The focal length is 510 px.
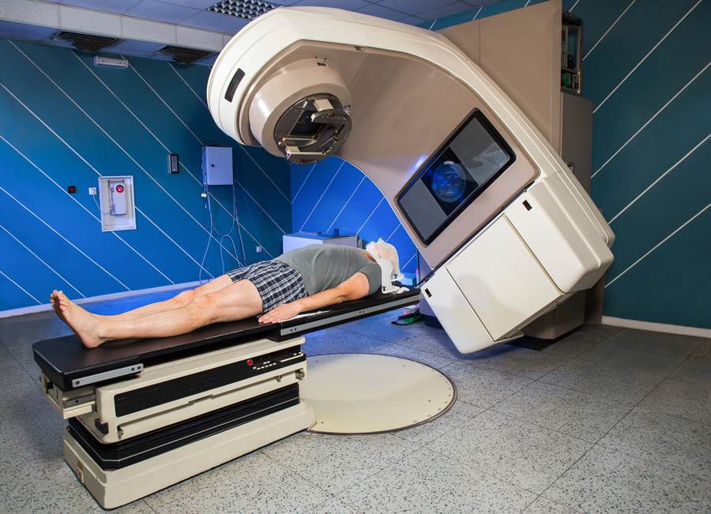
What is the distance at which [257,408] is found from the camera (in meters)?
2.03

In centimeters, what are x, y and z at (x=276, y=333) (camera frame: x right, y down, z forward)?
(-32, 32, 208)

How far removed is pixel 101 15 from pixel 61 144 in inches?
46.8

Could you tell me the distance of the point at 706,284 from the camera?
10.6ft

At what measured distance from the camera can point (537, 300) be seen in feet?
7.63

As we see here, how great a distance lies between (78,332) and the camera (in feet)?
5.78

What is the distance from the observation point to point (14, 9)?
142 inches

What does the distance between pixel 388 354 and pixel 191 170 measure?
10.6ft

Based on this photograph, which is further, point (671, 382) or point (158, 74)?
point (158, 74)

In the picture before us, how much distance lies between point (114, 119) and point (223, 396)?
3795 millimetres

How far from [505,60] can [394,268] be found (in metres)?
1.27

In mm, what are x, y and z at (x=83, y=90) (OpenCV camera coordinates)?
(-2440, -1494, 4531)

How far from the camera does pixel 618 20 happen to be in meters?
3.40

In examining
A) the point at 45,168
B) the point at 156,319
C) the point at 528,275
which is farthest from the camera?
the point at 45,168

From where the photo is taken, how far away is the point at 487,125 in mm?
2434

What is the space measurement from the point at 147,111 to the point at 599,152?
159 inches

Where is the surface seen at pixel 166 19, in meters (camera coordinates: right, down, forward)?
(-1.58, -1.98, 4.21)

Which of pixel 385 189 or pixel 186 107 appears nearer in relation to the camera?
pixel 385 189

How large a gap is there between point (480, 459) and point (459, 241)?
3.62 feet

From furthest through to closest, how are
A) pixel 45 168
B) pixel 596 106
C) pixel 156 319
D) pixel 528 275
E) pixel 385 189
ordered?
1. pixel 45 168
2. pixel 596 106
3. pixel 385 189
4. pixel 528 275
5. pixel 156 319

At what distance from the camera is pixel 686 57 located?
3182mm

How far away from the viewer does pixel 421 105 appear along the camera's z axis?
2533 millimetres

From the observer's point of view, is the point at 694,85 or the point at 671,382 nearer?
the point at 671,382
